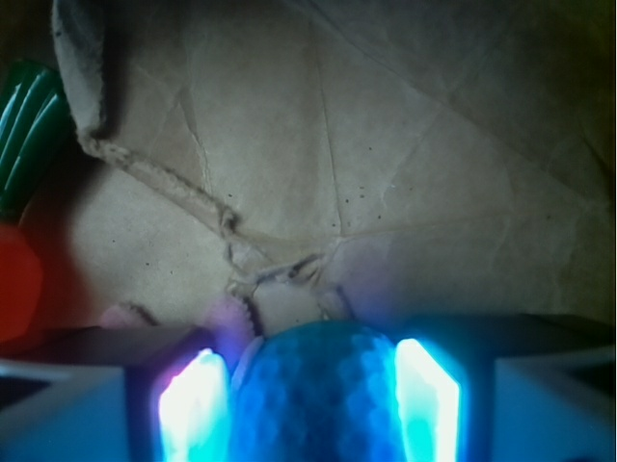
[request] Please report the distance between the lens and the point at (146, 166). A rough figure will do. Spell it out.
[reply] Three inches.
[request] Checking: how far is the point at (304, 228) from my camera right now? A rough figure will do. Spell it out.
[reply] Three inches.
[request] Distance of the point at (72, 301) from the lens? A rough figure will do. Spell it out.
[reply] Three inches.
